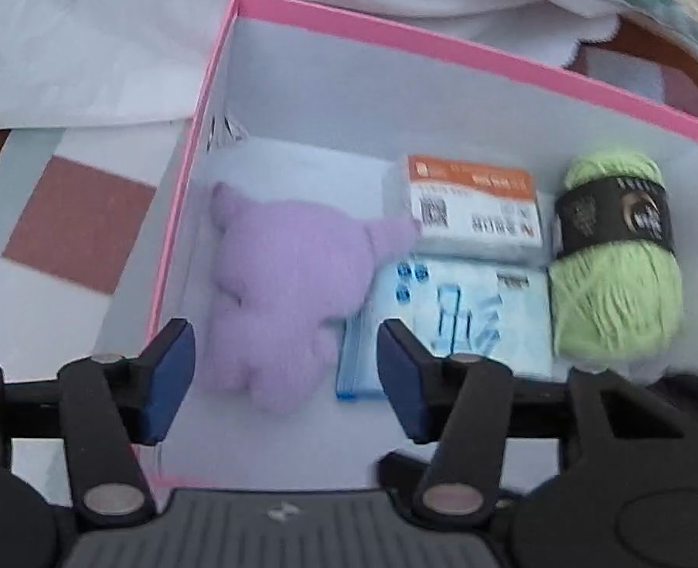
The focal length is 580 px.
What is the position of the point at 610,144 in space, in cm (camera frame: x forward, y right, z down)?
(30.3, 15.3, -7.5)

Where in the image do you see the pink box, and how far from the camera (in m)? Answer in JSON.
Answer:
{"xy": [190, 152], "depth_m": 0.198}

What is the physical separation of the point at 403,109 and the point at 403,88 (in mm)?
16

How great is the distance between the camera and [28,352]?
24.9cm

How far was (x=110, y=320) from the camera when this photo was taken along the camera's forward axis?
26.8 cm

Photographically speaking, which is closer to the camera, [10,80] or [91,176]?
[10,80]

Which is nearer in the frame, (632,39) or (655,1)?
(655,1)

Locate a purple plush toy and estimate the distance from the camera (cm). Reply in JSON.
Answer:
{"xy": [274, 284], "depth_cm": 25.9}

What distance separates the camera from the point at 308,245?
10.48 inches

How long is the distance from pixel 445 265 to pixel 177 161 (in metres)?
0.159

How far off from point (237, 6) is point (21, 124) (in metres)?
0.151

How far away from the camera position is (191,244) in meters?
0.257

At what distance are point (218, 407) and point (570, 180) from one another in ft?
0.751

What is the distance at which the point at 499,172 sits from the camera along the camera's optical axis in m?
0.321

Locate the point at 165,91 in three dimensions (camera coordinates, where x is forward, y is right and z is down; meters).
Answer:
(0.298, -0.102, -0.106)

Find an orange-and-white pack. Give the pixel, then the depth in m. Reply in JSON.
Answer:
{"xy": [471, 203], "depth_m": 0.309}

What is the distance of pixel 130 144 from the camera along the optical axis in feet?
1.001

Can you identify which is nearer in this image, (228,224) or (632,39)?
(228,224)

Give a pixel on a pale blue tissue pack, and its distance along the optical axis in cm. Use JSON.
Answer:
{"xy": [460, 319], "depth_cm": 29.8}

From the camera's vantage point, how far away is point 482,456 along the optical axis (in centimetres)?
7.5

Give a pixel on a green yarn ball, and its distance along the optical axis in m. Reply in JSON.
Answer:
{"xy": [615, 261], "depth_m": 0.278}

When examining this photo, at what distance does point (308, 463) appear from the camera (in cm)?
26.9
